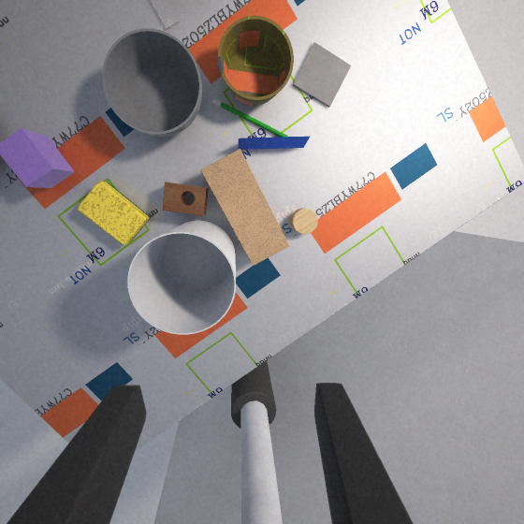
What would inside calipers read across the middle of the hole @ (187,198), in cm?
2.2
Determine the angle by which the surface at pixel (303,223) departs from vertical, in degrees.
90
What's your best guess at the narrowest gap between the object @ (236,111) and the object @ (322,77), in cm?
7.4
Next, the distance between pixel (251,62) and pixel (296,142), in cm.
14.6
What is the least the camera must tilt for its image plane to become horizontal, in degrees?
13
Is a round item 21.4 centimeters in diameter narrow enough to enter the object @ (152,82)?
no
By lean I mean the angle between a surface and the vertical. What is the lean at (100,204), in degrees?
90
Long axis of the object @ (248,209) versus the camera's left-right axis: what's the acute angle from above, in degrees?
62
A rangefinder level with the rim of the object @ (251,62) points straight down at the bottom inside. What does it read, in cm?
6.2
